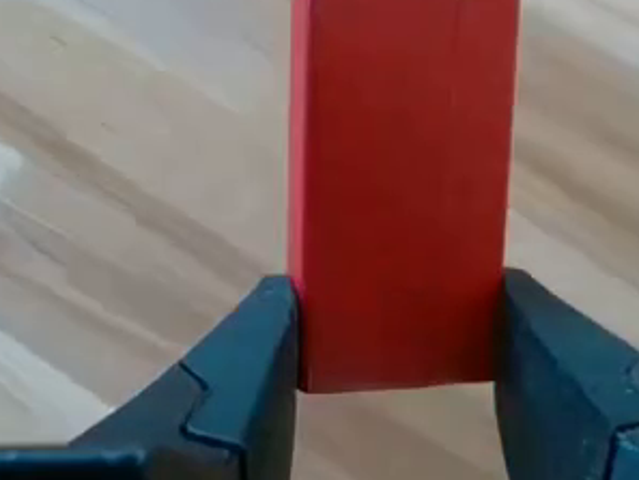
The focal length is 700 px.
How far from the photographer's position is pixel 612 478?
0.215ft

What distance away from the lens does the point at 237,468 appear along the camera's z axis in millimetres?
66

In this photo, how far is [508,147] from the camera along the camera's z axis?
9.9cm

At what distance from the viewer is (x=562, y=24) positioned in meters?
0.219

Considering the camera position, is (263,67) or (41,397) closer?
(41,397)

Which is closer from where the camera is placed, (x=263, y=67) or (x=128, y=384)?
(x=128, y=384)

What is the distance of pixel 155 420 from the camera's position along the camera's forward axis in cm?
6.4

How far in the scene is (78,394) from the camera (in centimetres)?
19.2

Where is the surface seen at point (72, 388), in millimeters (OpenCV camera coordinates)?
(-67, 40, 193)

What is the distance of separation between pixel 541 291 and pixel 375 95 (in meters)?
0.035

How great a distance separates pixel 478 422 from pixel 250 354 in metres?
0.127

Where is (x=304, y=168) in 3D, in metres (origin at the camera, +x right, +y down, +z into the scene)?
(-0.002, -0.010, 0.096)

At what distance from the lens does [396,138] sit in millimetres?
96

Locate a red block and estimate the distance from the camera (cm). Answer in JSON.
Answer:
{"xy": [403, 164], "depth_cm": 9.6}

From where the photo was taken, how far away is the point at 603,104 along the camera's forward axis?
212 millimetres

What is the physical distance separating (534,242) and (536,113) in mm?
41

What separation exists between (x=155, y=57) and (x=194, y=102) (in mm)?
21

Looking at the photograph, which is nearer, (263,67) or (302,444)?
(302,444)
